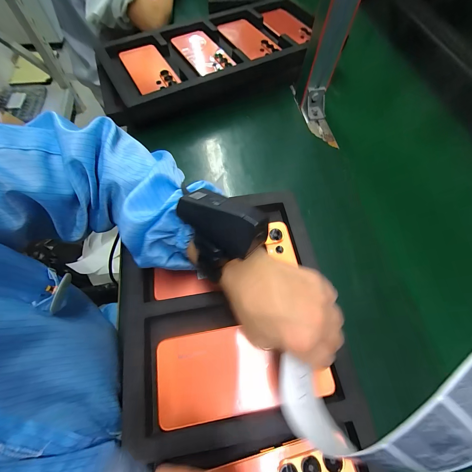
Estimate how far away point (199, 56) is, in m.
0.466
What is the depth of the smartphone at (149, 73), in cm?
44.1
